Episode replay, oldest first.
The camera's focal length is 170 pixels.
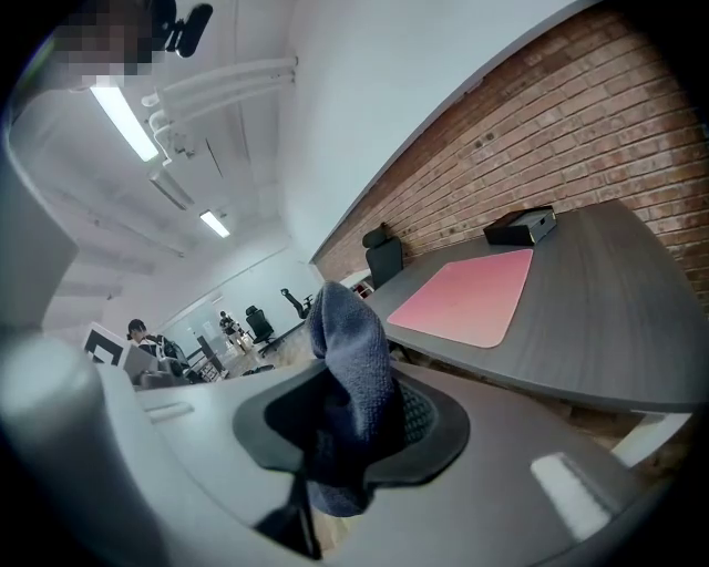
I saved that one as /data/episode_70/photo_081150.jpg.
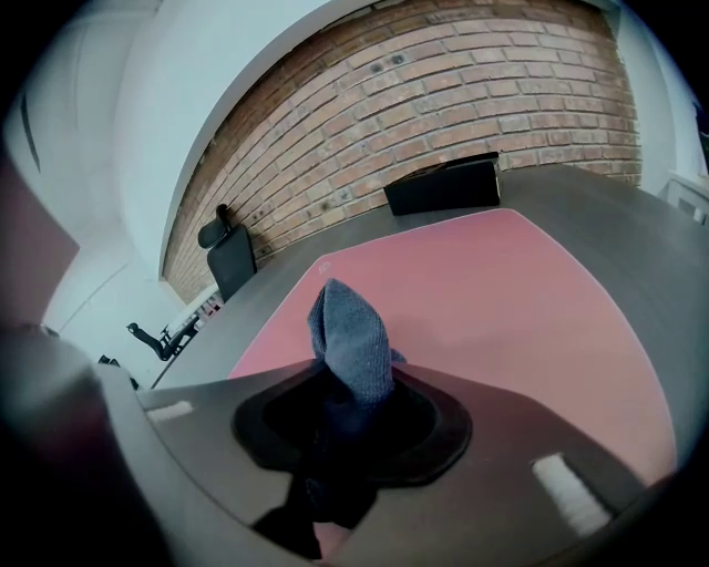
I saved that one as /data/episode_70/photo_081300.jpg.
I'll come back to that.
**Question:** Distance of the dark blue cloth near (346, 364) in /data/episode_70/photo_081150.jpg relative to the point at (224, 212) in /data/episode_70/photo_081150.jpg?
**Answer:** 4.05 metres

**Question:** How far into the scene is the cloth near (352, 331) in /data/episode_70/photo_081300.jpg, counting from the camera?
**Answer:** 0.09 metres

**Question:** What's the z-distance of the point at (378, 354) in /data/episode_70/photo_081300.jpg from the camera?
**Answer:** 0.08 metres

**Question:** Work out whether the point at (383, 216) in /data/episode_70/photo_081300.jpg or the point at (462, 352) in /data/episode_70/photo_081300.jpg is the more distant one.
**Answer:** The point at (383, 216) in /data/episode_70/photo_081300.jpg

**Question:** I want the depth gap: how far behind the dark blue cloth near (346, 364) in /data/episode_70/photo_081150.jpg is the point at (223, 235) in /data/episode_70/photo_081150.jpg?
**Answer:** 3.03 metres

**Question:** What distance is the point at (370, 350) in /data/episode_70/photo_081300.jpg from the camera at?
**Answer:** 0.08 metres

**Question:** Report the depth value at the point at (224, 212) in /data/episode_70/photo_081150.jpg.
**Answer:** 2.77 metres

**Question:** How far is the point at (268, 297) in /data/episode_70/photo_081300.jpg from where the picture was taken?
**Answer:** 0.35 metres

